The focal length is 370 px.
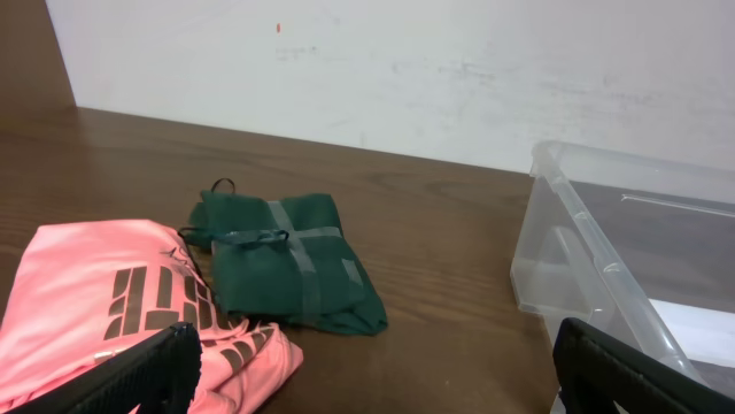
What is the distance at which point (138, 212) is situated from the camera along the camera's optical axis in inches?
15.57

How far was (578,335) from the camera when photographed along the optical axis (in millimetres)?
85

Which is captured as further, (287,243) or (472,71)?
(472,71)

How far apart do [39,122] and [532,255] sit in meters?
0.690

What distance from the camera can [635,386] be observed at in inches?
2.62

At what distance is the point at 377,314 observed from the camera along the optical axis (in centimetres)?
29.2

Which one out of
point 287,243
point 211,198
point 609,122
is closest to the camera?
point 287,243

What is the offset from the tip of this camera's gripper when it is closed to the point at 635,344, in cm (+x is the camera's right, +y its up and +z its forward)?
(11.5, -2.5, 6.3)

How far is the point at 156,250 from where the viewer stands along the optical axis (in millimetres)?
295

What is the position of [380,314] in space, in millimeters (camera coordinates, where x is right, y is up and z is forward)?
(8, -84, 294)

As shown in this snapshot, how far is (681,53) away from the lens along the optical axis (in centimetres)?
49.2

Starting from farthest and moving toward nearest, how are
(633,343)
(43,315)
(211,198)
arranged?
(211,198) → (43,315) → (633,343)

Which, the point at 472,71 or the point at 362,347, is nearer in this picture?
the point at 362,347

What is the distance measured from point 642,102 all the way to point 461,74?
10.38 inches

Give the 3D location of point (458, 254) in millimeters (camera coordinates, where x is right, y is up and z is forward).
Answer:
(96, -51, 406)

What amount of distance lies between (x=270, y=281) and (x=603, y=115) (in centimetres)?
53.2

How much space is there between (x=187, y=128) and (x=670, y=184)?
63.5cm

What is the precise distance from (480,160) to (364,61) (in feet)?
0.777

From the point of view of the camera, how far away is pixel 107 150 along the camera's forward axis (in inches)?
19.71

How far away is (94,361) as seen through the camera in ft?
0.685

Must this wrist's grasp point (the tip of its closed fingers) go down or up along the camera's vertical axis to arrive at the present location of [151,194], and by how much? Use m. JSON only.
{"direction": "up", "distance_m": 0.049}

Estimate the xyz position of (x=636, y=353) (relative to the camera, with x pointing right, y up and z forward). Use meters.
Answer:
(0.052, -0.029, 0.073)

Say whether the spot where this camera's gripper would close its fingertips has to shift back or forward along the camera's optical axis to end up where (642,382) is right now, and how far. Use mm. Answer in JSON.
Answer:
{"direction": "back", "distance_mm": 30}

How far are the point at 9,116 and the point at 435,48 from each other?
2.036 feet

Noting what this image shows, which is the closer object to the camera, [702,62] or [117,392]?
[117,392]

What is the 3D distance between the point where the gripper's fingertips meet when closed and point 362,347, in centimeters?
20.7

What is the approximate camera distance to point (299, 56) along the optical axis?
1.773 feet
